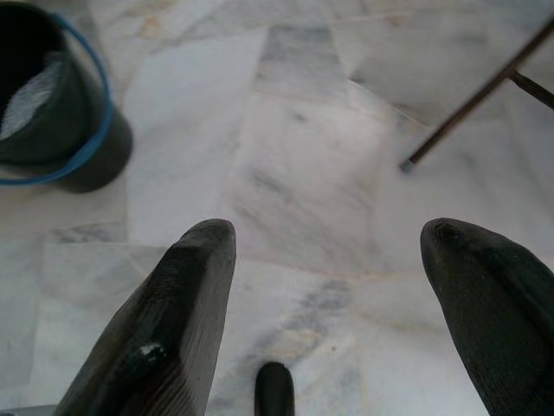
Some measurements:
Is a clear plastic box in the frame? no
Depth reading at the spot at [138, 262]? about 74.8 centimetres
